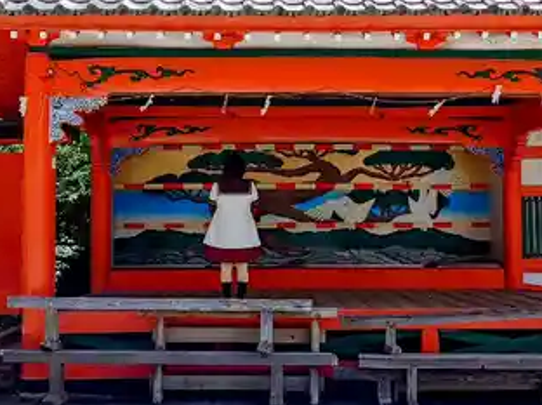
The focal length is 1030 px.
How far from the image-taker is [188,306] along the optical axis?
8911 mm

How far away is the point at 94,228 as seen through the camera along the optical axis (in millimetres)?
12540

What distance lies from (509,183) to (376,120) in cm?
179

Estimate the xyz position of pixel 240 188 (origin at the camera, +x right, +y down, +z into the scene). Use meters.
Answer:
(-0.30, -0.14, 10.38)

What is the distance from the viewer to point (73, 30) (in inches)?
325

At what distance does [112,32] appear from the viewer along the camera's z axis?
8.30 metres

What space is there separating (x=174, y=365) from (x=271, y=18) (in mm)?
3402

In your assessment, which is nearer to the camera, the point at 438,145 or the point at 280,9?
the point at 280,9

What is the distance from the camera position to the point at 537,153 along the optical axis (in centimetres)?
1260

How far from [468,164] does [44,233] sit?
5.74 m

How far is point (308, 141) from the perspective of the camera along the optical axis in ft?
40.8

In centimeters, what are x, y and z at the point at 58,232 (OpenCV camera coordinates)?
(-354, 48, 1749)

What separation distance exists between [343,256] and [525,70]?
4.22 metres

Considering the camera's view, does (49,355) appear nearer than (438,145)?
Yes

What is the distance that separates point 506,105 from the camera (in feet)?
39.4

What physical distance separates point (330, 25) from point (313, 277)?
5.06 metres

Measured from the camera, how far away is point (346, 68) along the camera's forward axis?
9.11 meters

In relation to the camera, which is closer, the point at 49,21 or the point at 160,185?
the point at 49,21

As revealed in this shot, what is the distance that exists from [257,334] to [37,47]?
323 cm

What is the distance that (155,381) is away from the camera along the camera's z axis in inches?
365

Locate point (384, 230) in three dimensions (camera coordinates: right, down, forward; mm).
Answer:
(1403, 340, 12650)
